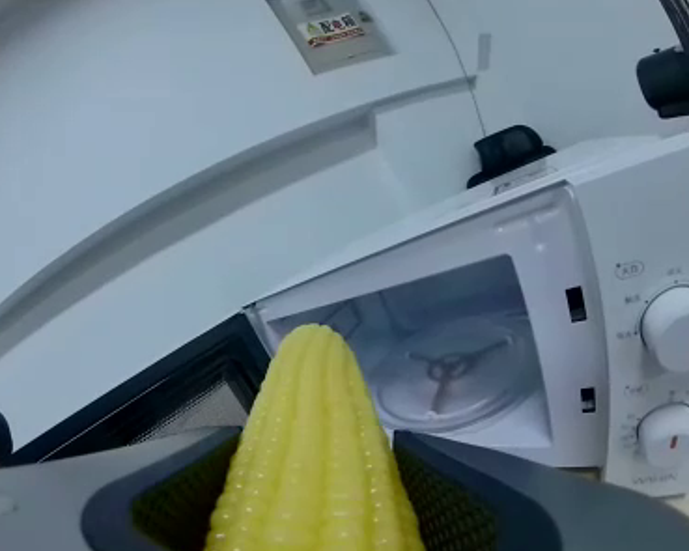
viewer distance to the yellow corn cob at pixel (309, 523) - 52 millimetres
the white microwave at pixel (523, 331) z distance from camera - 357 millimetres
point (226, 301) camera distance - 1115 millimetres
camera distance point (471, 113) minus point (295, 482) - 1252 millimetres
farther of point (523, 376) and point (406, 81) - Point (406, 81)
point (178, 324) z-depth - 1054 millimetres
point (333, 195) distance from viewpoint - 1252 millimetres
